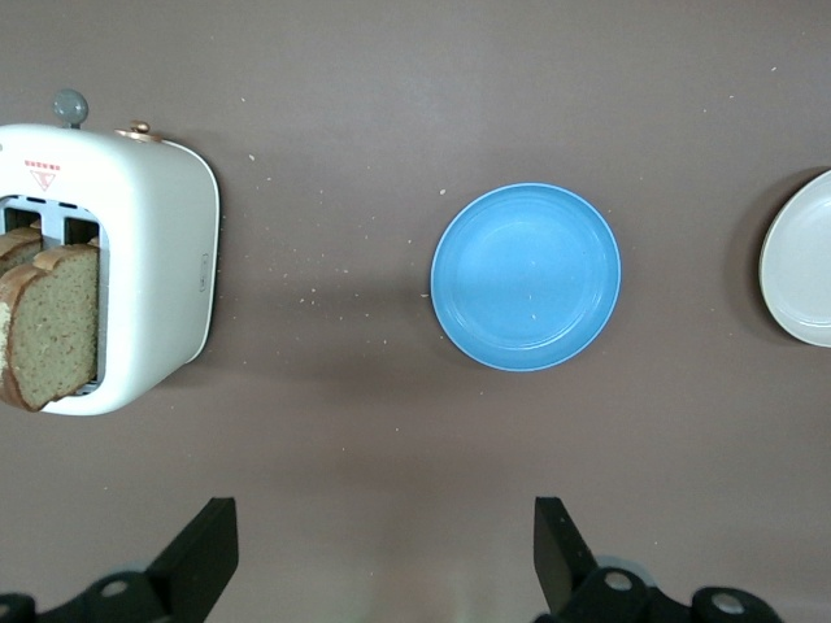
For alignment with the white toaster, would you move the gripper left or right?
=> left
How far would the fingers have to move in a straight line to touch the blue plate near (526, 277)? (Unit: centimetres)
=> 40.9
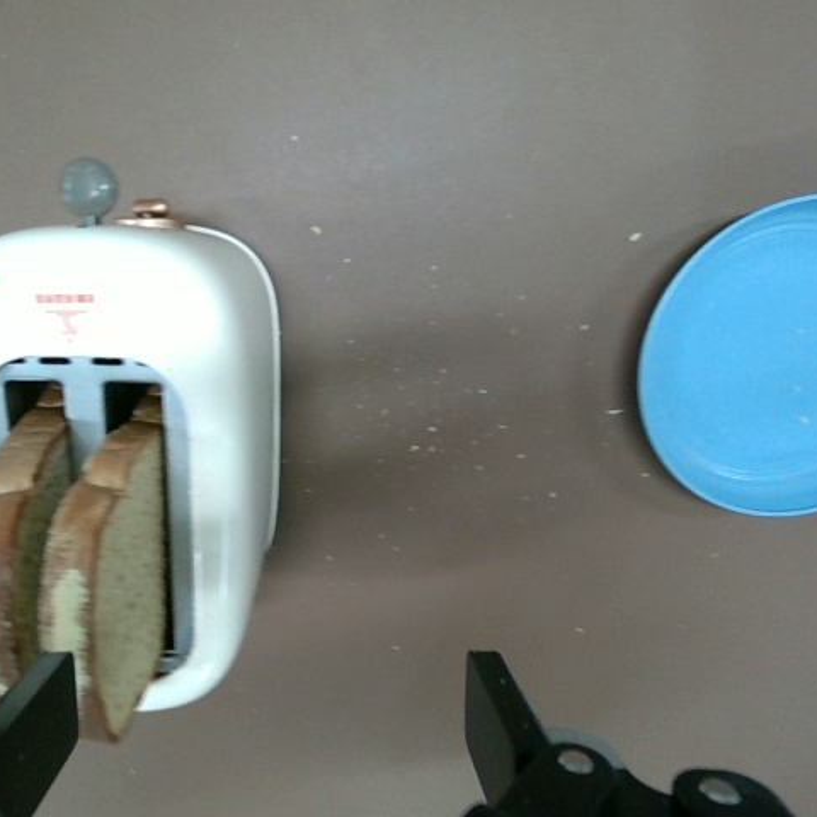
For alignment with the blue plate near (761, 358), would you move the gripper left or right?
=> right
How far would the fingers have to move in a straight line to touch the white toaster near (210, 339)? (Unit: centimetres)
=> 14.4
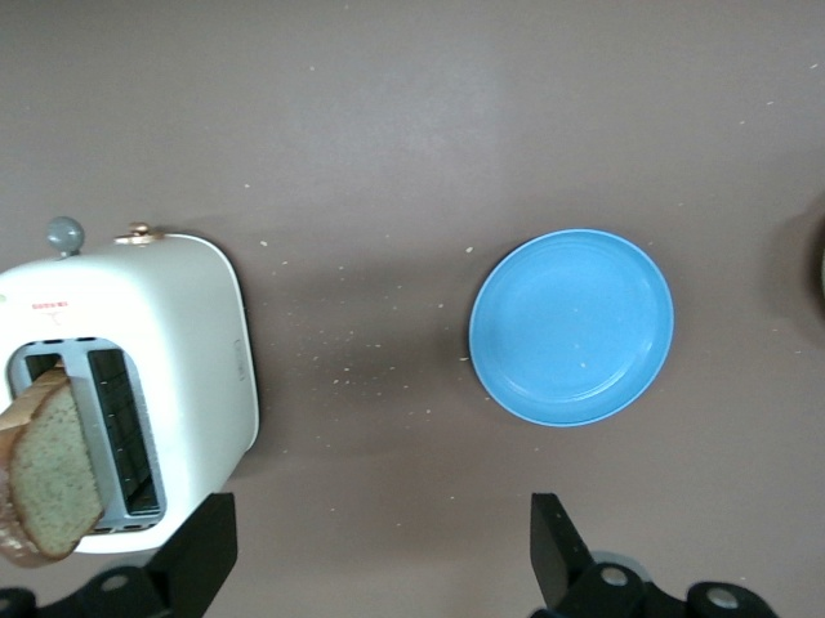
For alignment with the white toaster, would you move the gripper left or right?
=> left
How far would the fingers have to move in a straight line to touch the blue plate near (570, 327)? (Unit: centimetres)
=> 37.6
